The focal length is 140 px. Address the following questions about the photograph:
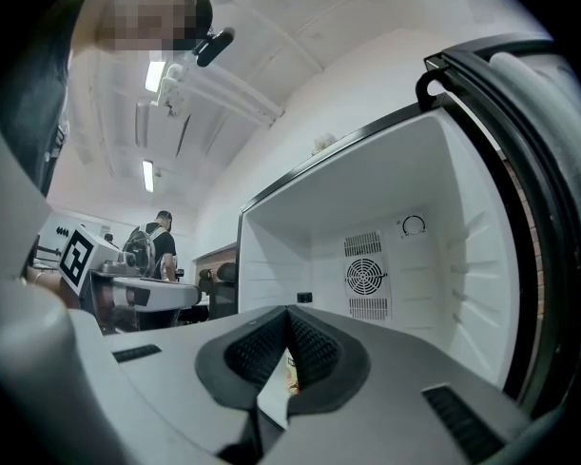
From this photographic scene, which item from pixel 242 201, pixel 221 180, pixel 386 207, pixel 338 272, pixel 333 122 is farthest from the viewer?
pixel 221 180

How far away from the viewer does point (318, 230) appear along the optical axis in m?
0.389

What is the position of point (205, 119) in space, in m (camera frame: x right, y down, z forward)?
(-1.352, -1.829, 1.757)

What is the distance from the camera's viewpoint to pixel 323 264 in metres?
0.396

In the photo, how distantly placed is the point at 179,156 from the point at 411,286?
3.685 m

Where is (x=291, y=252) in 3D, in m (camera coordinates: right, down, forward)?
(0.003, 0.056, 0.400)

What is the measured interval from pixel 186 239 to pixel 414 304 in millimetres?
4662

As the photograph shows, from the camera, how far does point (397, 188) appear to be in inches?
7.69

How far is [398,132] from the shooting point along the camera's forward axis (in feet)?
0.383

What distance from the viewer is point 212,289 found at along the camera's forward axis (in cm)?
102.5

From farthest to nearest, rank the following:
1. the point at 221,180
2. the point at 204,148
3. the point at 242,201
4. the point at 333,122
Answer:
the point at 221,180 > the point at 204,148 > the point at 242,201 > the point at 333,122

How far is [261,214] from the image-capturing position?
31.7 centimetres

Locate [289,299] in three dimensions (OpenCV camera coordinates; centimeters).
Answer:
(-0.2, 17.6, 35.7)

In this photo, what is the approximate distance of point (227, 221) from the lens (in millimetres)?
1920

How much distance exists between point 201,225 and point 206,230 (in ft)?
2.310

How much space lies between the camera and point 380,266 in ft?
0.930

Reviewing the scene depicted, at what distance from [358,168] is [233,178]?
235.9cm

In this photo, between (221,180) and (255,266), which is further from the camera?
(221,180)

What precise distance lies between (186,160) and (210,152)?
66.0 centimetres

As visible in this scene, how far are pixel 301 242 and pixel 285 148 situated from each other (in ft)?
3.726

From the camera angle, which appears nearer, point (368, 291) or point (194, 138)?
point (368, 291)

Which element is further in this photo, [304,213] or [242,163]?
[242,163]

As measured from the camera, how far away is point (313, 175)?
20.0 centimetres
